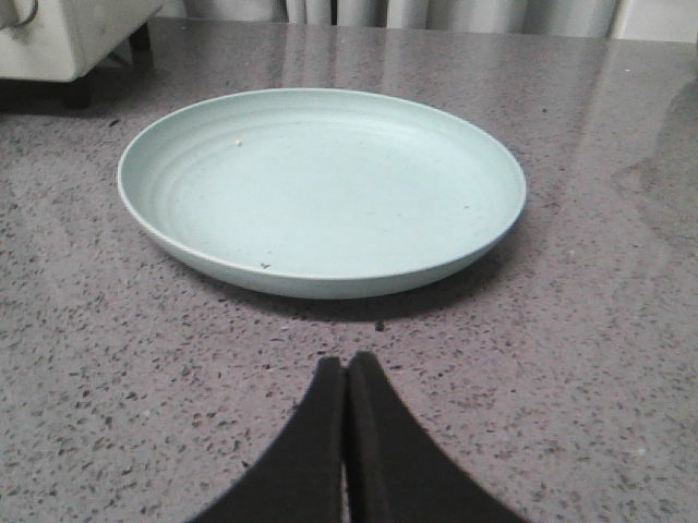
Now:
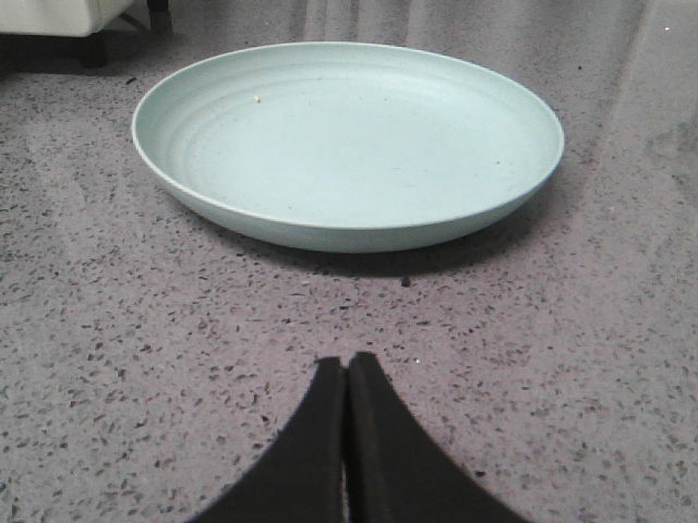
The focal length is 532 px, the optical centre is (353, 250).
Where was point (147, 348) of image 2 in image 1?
[133, 395]
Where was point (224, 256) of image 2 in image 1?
[206, 302]
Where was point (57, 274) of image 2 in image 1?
[44, 321]
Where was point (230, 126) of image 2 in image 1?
[212, 170]
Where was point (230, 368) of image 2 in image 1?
[212, 415]
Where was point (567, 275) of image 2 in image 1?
[530, 318]
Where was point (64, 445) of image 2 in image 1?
[54, 492]
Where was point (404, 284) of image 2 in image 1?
[378, 329]
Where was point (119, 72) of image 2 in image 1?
[103, 113]
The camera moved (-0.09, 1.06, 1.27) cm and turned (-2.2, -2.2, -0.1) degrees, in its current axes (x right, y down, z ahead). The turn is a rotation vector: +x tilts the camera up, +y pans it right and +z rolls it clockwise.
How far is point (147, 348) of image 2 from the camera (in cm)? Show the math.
Match in image 1: (133, 395)
Lens distortion: small
With the camera's turn undone = (133, 395) rotated by (2.2, 2.2, 0.1) degrees = (158, 371)
Parallax in y = 371 - 348 = 23 px
Pixels from centre = 371 - 250 = 121 px
Depth = (focal length × move down - pixels from centre × move ahead) / parallax = (532 × 1.06 - 121 × 1.27) / 23 = (563.92 - 153.67) / 23 = 410.25 / 23 = 17.8 cm
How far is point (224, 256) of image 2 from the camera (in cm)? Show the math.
Match in image 1: (206, 302)
Lens distortion: small
With the camera's turn undone = (206, 302) rotated by (2.2, 2.2, 0.1) degrees = (228, 281)
Parallax in y = 281 - 256 = 25 px
Pixels from centre = 281 - 250 = 31 px
Depth = (focal length × move down - pixels from centre × move ahead) / parallax = (532 × 1.06 - 31 × 1.27) / 25 = (563.92 - 39.37) / 25 = 524.55 / 25 = 21.0 cm
